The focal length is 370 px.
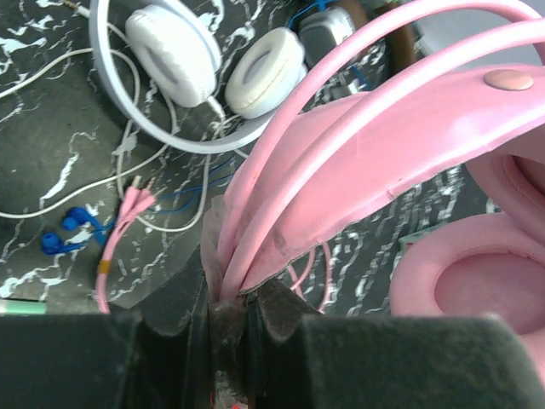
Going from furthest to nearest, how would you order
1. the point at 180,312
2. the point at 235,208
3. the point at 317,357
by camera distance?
the point at 235,208 → the point at 180,312 → the point at 317,357

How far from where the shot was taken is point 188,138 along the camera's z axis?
1.228 feet

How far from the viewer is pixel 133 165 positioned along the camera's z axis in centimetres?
34.4

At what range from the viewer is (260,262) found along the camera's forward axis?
93 mm

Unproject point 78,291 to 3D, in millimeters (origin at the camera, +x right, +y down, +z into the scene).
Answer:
(-179, 81, 323)

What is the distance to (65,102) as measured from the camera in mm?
308

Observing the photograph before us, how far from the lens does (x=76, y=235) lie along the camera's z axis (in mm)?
318

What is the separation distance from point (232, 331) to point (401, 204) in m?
0.522

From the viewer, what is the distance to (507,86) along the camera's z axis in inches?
3.94

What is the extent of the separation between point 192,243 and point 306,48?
0.840ft

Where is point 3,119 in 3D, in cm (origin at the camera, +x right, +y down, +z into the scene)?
(-22.2, -7.0, 28.2)

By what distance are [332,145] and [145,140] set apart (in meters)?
0.298

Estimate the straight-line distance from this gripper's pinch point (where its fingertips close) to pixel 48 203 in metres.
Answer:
0.238

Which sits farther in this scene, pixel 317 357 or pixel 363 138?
pixel 363 138

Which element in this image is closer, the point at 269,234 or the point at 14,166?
the point at 269,234

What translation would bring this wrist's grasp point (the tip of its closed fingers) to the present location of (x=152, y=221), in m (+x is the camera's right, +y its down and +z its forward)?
(-0.102, -0.003, 0.210)

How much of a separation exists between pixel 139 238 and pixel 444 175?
504 millimetres

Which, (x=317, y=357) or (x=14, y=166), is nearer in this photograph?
(x=317, y=357)

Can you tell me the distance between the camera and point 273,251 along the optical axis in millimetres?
92

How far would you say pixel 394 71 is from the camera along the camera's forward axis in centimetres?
53.9

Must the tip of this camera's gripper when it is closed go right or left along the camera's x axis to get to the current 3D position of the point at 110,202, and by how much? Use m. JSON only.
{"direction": "left", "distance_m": 0.135}

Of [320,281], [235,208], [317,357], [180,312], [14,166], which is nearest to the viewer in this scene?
[317,357]

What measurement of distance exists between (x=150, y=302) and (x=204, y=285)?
1.6 centimetres

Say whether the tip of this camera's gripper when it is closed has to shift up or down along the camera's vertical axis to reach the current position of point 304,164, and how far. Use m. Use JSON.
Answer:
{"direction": "up", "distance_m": 0.029}

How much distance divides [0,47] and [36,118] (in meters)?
0.061

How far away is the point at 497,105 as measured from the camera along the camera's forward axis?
96 mm

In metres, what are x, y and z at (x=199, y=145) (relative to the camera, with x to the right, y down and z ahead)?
(-0.069, -0.056, 0.343)
